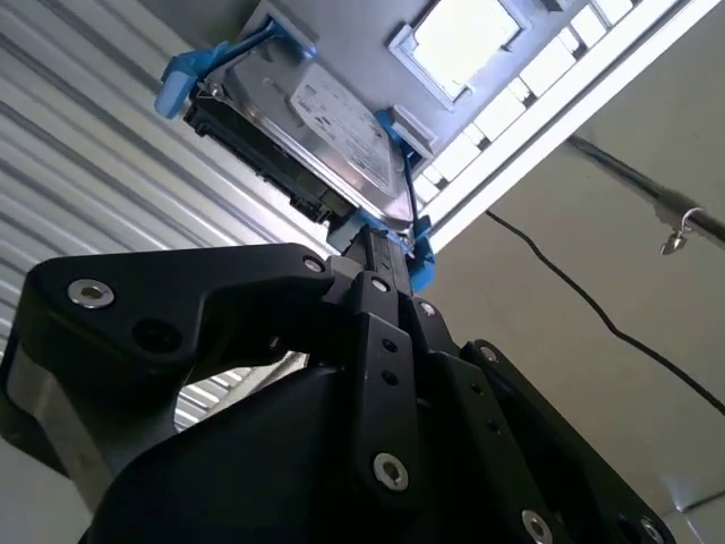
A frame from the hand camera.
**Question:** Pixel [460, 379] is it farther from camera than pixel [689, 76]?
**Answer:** No

